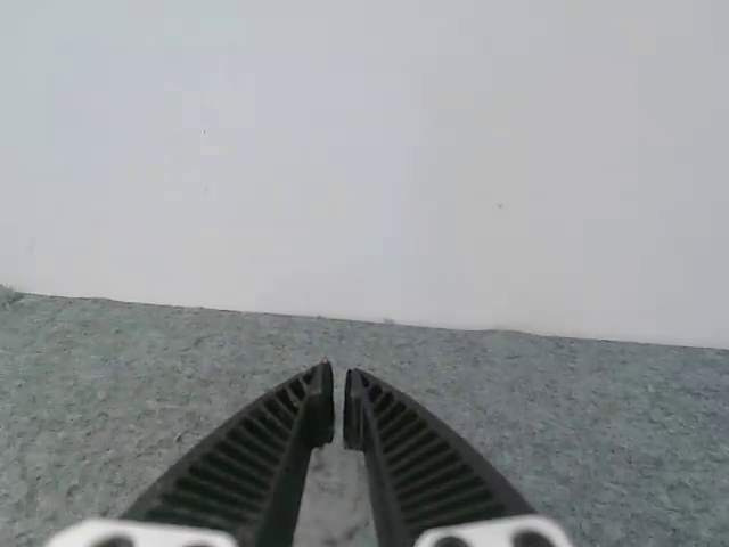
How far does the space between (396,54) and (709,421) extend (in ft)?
1.194

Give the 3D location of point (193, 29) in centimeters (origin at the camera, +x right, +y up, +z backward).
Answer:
(-15.0, 20.1, -42.3)

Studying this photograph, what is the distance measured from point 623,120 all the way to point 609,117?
1.0cm

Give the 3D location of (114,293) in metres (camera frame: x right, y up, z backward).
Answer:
(-0.283, -0.021, -0.558)

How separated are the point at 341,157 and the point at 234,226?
135 millimetres

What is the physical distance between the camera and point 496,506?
83 mm

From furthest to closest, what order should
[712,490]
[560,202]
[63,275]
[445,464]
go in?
[63,275], [560,202], [712,490], [445,464]

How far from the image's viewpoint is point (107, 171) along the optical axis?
49.6 centimetres

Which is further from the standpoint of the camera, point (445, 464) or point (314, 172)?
point (314, 172)

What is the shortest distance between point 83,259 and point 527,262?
45.3 cm

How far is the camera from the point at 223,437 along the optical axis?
9.8 cm

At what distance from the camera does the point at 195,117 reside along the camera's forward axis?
0.462m

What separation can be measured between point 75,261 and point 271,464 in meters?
0.543

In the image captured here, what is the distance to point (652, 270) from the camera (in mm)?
444

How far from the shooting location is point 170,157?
483 mm

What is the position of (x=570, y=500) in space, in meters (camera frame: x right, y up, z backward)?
(0.122, -0.143, -0.324)

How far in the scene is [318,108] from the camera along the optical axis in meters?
0.436

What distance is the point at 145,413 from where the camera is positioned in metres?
0.385

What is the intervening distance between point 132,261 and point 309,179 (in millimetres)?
219

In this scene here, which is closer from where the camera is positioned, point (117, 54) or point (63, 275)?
point (117, 54)

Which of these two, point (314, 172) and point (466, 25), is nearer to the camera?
point (466, 25)

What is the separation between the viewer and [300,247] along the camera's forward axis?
1.671 feet

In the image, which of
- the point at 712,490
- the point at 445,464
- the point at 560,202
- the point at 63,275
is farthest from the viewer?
the point at 63,275
